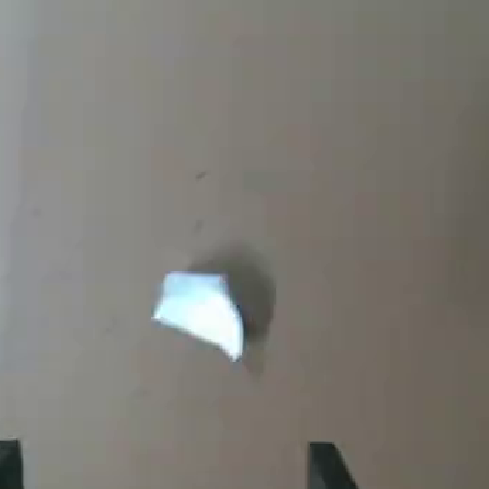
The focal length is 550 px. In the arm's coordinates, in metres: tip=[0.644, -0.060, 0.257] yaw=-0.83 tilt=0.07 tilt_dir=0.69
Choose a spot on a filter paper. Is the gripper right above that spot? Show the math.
Filter paper: at (199, 313)
Where the gripper would land: (186, 321)
Gap right in the picture ≈ 0.009 m
Gap up in the picture ≈ 0.007 m
Picture right, in the arm's axes = (cos(yaw), sin(yaw)) = (cos(-0.83), sin(-0.83)) = (0.675, -0.738)
Picture up, in the arm's axes = (-sin(yaw), cos(yaw)) = (0.738, 0.675)
Move = gap right × picture right + gap up × picture up = 0.009 × (0.675, -0.738) + 0.007 × (0.738, 0.675) = (0.011, -0.002) m
New position = tip + move = (0.644, -0.060) + (0.011, -0.002) = (0.655, -0.062) m
Length of the move = √(0.011² + (-0.002)²) = 0.011 m
Lined up (within 0.02 m)? 0.011 < 0.02, so yes
